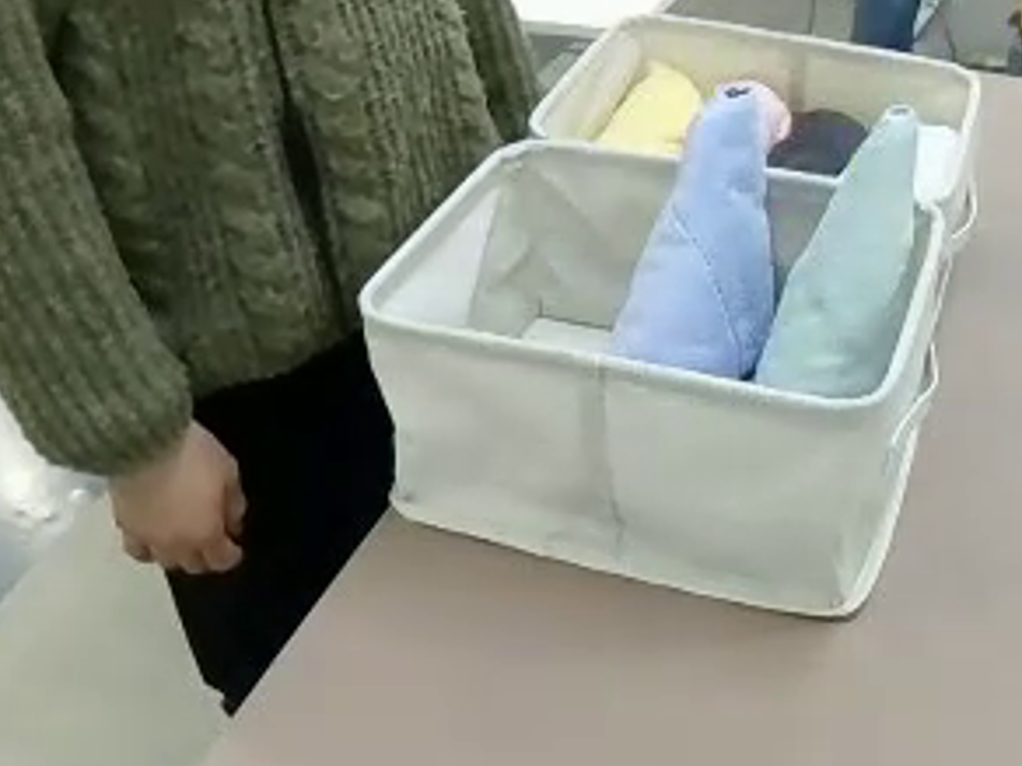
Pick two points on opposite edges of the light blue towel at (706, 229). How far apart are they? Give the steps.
Actual size ≈ 6.4 cm
Endpoints: (662, 212), (770, 253)
Size in the image = √((770 - 662)² + (253 - 212)²) = 116 px
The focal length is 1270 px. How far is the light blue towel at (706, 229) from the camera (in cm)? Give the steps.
Depth = focal length × actual size / size in the image = 1270 × 6.4 / 116 = 70.1 cm
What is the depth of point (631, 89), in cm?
96.2
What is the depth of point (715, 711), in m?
0.615
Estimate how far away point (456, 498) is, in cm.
70.0
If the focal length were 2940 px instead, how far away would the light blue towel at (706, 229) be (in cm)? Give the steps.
Depth = focal length × actual size / size in the image = 2940 × 6.4 / 116 = 162.2 cm
